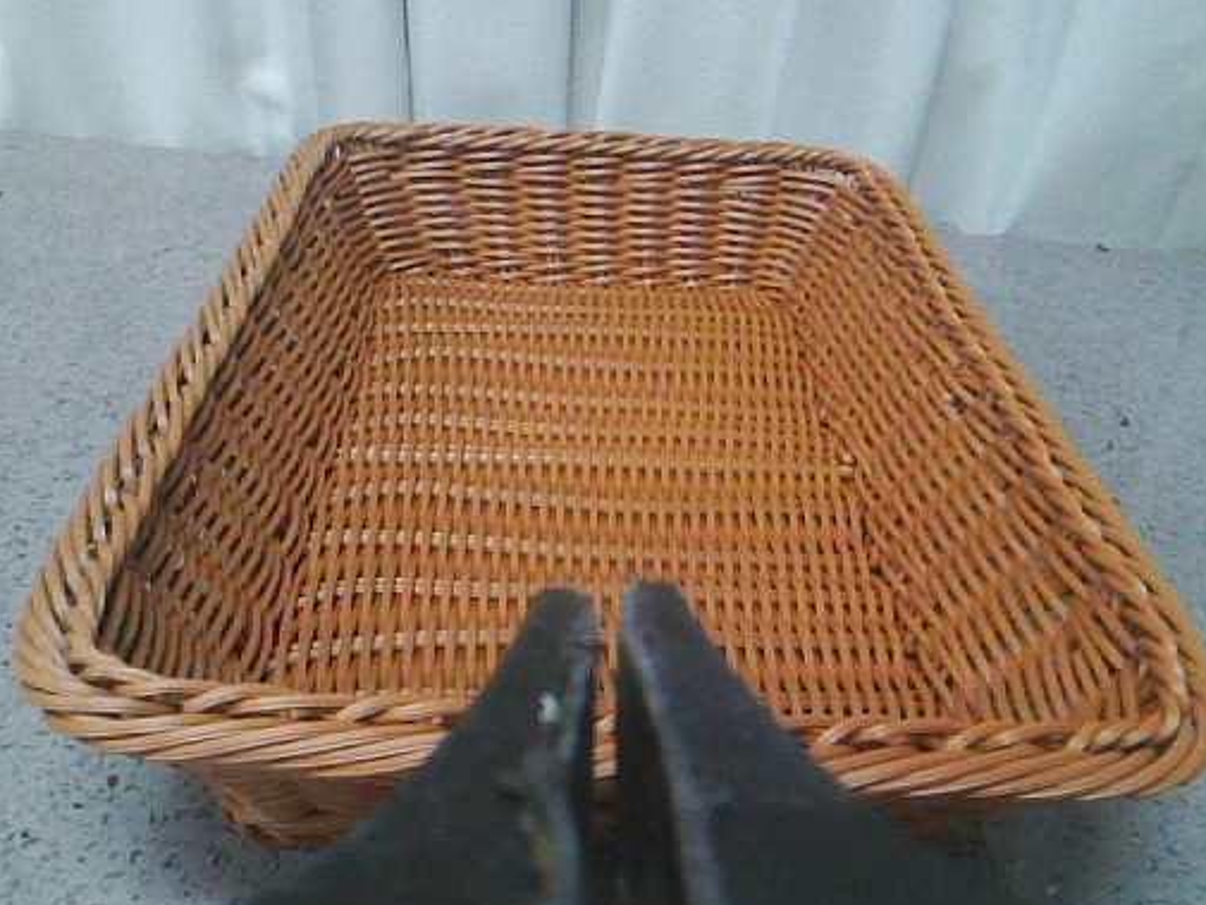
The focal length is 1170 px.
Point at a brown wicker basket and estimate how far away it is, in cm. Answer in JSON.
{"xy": [490, 366], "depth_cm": 43.0}
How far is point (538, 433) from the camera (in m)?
0.40
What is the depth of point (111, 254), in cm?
50.9
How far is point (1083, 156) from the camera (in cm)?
59.4
